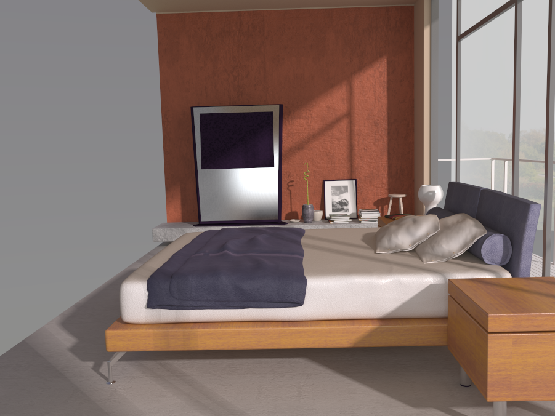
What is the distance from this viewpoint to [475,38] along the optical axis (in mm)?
23081

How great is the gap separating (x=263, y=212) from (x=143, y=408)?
181 inches

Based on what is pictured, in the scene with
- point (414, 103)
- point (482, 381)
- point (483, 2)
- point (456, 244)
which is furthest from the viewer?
point (483, 2)

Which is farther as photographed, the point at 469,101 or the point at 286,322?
the point at 469,101

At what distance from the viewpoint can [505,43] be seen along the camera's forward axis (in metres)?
22.3

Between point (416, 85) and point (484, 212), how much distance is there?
13.1 ft

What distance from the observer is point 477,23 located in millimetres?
5173

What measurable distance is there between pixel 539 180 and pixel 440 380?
843 inches

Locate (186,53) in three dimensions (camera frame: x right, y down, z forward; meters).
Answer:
(-1.24, -2.12, 7.51)

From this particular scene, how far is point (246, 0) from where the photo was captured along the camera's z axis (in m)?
6.94

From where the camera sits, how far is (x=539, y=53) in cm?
2144

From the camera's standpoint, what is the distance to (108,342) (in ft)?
10.0

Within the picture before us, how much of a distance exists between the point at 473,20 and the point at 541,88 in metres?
4.20

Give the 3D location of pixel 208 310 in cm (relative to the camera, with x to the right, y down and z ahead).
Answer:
(-39, 57, 307)

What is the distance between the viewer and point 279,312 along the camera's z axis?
120 inches

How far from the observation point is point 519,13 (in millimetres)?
4142

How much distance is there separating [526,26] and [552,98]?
20747mm

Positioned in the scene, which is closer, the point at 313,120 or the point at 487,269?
the point at 487,269

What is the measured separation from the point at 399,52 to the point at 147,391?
590 centimetres

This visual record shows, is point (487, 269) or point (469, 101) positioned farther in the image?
point (469, 101)

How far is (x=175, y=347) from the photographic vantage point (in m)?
3.04

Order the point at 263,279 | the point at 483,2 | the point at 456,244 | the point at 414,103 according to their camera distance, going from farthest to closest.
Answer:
the point at 483,2, the point at 414,103, the point at 456,244, the point at 263,279

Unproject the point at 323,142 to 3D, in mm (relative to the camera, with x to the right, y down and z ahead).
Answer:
(641, -910, 7567)
